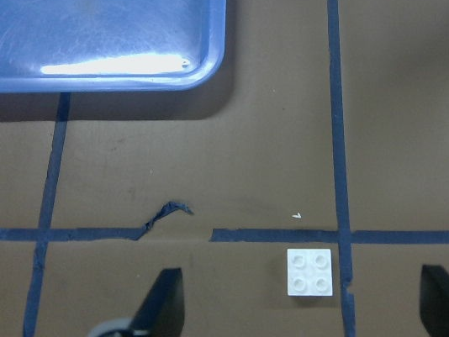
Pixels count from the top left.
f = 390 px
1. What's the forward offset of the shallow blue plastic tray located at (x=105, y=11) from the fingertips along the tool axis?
About 0.23 meters
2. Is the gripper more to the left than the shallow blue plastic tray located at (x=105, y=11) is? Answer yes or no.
No
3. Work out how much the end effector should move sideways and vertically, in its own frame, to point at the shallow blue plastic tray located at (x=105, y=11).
Left 0.17 meters, then up 0.15 meters
